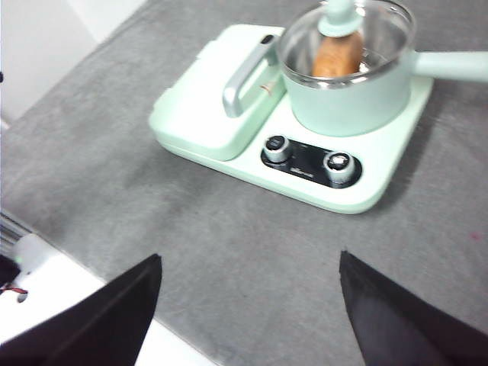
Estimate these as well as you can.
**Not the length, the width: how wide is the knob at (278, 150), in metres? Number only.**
0.03

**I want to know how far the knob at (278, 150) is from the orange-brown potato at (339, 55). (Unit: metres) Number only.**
0.13

